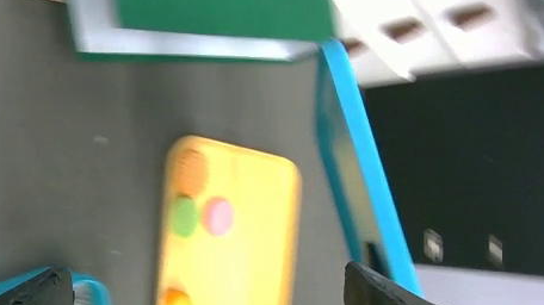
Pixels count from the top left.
**Question:** Give me the side offset to the green round, measured from the fingertips. Answer in mm. Roughly is fine.
**Answer:** left by 22

**Question:** the yellow tray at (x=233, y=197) less than 600 mm from the end effector fingertips
**Answer:** Yes.

**Question:** How far from the camera would you say the green round is? Answer in mm. Roughly is fine. Leave out the unit.
**Answer:** 491

